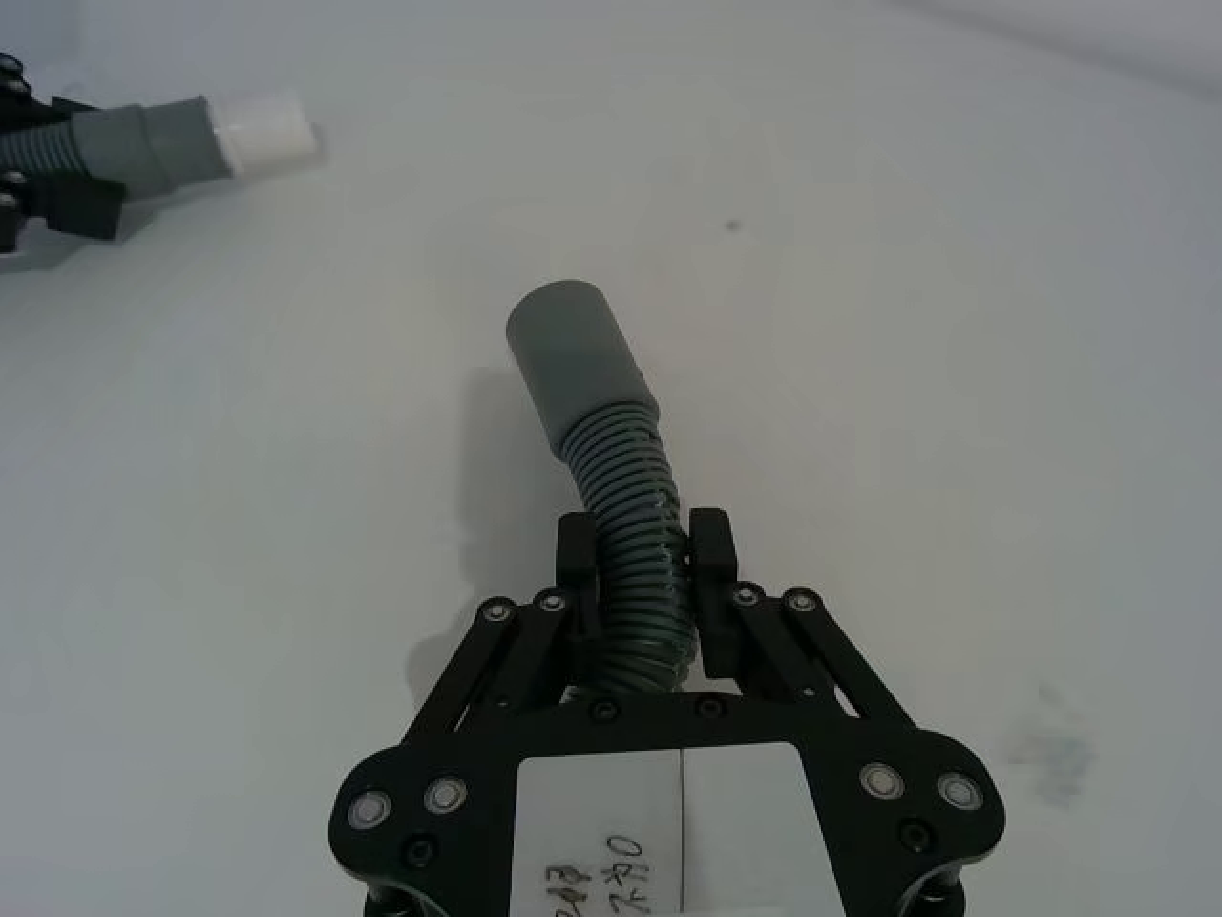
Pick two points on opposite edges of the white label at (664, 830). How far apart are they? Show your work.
Actual size ≈ 4.0 cm
Edges: (516, 830), (821, 830)
Apparent size = 821 - 516 = 305 px
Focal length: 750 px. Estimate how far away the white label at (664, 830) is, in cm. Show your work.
Distance from the camera = focal length · actual size / apparent size = 750 · 4.0 / 305 = 9.8 cm
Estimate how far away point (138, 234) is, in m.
0.218
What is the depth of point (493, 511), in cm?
18.2
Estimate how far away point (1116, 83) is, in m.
0.238
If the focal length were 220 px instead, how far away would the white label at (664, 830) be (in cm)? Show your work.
Distance from the camera = focal length · actual size / apparent size = 220 · 4.0 / 305 = 2.9 cm
